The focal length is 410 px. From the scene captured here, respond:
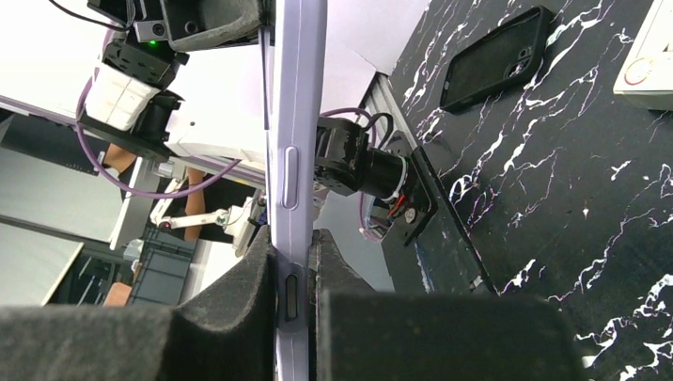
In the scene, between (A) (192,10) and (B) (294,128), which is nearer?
(B) (294,128)

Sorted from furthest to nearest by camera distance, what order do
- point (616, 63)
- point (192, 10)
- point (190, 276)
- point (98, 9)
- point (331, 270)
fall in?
point (190, 276)
point (616, 63)
point (98, 9)
point (192, 10)
point (331, 270)

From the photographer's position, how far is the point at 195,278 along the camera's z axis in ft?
8.576

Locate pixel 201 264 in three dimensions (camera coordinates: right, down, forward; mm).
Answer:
(-906, 498, 2697)

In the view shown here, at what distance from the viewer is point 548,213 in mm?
320

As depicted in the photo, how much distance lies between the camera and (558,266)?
298mm

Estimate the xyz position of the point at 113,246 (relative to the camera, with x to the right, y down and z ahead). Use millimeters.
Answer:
(-558, 139, 991)

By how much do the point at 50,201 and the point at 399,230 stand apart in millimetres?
3338

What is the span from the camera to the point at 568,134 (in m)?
0.326

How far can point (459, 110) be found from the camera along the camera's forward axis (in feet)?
1.604

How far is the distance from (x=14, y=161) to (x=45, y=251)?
3.067 ft

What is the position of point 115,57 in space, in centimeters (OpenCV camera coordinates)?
(-18.6, -11.1, 33.1)

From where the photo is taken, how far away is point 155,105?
0.524 m

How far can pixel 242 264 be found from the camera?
0.102m

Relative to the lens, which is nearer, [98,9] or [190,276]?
[98,9]

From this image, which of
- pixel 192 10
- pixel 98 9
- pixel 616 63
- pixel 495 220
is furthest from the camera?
pixel 495 220

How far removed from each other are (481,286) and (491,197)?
8.3 cm

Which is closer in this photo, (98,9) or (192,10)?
(192,10)

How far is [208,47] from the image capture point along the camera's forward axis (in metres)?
0.196

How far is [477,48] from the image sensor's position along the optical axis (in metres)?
0.485

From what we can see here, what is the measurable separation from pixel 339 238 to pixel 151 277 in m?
2.190

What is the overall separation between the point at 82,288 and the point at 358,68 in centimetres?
275.8

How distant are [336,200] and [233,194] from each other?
0.838 metres
